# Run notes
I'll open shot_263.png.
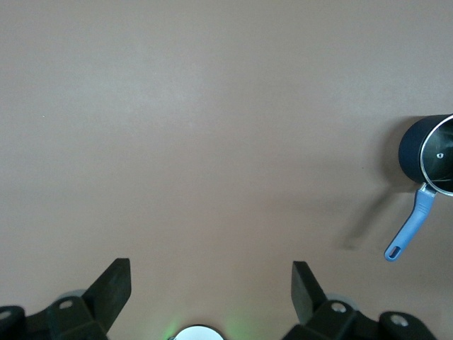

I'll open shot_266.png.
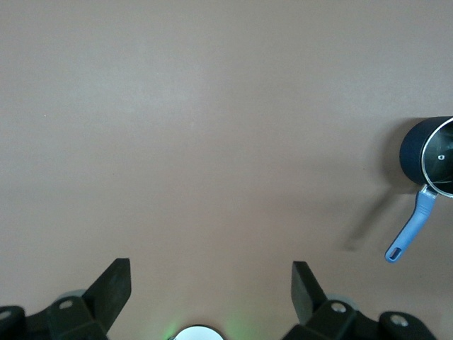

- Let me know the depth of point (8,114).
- 64.7 centimetres
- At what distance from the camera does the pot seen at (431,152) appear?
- 59.4 centimetres
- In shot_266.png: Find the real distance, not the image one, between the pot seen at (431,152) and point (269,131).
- 35.7 centimetres
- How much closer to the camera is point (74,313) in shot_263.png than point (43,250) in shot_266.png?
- 60.5 centimetres
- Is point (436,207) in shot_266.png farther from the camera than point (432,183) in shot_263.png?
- yes
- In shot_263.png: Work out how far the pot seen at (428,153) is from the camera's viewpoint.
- 59.2 centimetres
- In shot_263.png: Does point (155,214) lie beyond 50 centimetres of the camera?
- yes
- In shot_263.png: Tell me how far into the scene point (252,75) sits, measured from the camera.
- 61.1 centimetres
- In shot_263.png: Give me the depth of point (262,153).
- 64.1 centimetres
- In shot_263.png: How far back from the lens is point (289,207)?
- 66.2 centimetres
